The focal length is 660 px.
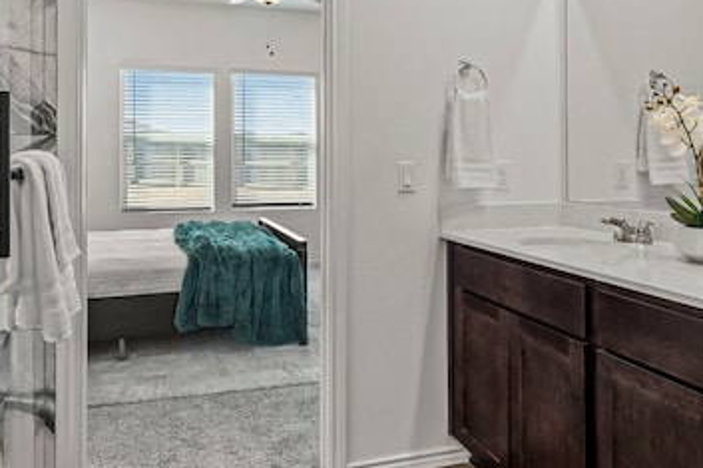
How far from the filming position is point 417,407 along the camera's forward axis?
9.05 feet

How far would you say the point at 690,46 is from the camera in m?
2.28

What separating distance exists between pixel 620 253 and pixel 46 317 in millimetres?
1773

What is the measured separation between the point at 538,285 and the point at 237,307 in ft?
8.18

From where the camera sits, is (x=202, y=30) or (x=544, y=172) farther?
(x=202, y=30)

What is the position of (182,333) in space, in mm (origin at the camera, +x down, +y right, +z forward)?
(632, -1100, 4445)

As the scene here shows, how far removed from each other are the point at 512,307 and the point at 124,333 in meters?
2.75

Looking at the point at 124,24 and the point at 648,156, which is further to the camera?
the point at 124,24

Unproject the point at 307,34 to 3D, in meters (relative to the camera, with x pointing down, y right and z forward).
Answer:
(-2.19, -0.48, 7.09)

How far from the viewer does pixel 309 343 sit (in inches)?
173

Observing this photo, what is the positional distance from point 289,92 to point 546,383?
219 inches

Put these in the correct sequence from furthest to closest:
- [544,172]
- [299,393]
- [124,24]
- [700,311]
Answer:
1. [124,24]
2. [299,393]
3. [544,172]
4. [700,311]

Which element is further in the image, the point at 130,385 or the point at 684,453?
the point at 130,385

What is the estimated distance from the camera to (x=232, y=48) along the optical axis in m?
6.82

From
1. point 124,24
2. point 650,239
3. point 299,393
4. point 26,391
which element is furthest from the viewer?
point 124,24

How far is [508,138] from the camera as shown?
279 cm

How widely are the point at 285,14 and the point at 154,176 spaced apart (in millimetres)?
2220

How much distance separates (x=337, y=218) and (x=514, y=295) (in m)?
0.72

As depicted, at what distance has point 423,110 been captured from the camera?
2.64m

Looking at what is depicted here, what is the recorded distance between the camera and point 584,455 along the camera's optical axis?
6.44 ft

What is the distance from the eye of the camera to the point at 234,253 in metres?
4.25

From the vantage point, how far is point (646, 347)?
1709 mm

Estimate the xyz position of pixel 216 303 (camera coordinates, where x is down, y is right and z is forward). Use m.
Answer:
(0.42, -0.84, 4.24)
